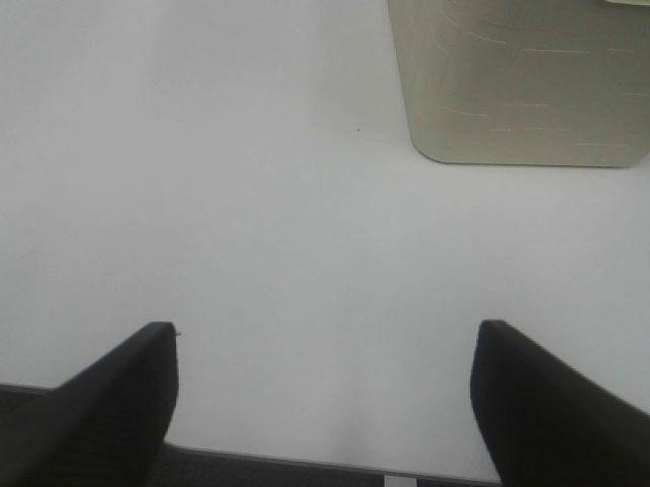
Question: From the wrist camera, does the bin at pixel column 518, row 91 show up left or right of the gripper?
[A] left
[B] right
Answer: B

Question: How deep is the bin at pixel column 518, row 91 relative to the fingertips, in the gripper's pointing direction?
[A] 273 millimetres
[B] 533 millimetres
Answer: A

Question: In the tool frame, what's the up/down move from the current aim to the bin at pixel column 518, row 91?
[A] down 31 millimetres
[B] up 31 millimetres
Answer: B

